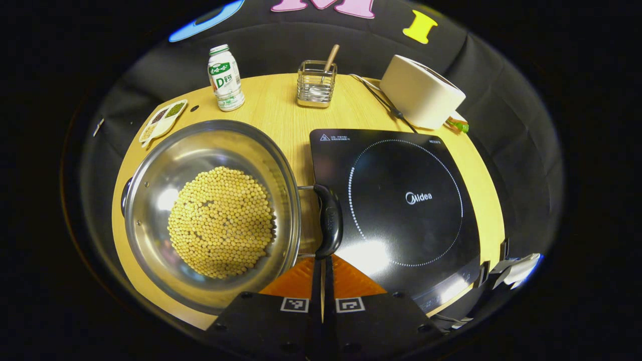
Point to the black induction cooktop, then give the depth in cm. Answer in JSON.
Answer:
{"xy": [401, 200], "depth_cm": 17.5}

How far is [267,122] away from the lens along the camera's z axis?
29.2 cm

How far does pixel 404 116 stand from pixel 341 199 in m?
0.311

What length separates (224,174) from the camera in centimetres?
20.3

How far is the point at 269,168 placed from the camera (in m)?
0.189

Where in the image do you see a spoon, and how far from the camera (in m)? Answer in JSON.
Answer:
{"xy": [315, 87], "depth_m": 0.275}

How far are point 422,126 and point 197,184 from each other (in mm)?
472

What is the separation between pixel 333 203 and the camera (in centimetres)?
14.5

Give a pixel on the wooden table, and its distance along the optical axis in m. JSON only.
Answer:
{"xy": [276, 108], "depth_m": 0.315}

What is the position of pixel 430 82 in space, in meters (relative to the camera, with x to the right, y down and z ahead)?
(0.221, -0.232, 0.202)

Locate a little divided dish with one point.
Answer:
(163,119)

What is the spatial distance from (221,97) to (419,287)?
19.68 inches

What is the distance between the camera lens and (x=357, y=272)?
102 mm

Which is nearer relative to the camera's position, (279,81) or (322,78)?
(322,78)

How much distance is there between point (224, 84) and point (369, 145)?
0.313m

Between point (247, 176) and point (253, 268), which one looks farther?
point (247, 176)

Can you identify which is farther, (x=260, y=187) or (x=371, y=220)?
(x=260, y=187)

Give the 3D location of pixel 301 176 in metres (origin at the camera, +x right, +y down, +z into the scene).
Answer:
(-0.029, -0.013, 0.244)

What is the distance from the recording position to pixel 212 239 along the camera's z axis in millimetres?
164

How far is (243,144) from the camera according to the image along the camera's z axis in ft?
0.617

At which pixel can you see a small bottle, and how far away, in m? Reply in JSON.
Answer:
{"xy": [225, 77], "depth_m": 0.210}

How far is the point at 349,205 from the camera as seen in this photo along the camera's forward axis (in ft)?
0.551

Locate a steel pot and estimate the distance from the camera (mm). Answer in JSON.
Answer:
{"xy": [200, 150], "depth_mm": 192}
